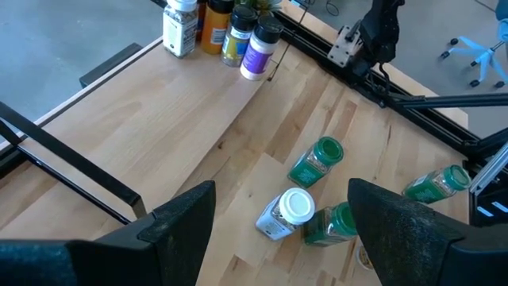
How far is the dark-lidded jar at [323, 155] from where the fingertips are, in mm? 286 mm
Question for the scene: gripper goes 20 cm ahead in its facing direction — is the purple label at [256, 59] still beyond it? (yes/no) yes
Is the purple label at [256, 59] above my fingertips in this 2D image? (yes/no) yes
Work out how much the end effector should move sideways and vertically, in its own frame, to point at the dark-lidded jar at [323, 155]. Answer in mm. 89 mm right, then 88 mm down
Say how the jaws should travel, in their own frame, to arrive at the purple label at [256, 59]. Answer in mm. 9 mm left, then 42 mm up, then 380 mm forward
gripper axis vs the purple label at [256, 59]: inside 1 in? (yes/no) no
